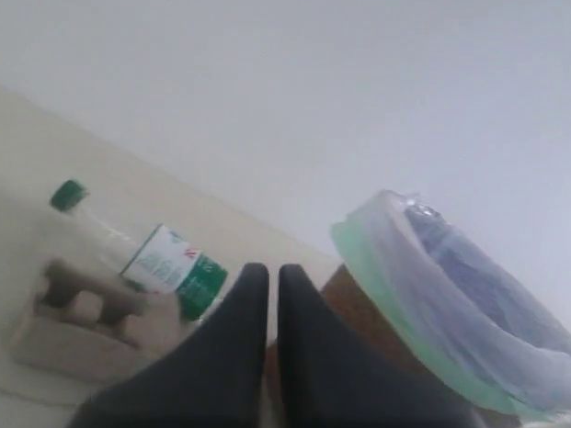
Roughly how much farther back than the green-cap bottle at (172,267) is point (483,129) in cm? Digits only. 28.4
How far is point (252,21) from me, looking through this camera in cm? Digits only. 59.7
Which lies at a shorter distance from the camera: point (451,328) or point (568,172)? point (451,328)
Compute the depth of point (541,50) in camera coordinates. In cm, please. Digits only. 68.9
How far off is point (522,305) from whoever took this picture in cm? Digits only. 47.4
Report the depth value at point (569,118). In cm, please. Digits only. 76.4
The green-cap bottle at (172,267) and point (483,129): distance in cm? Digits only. 55.3
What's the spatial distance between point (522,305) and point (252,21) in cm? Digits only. 46.9
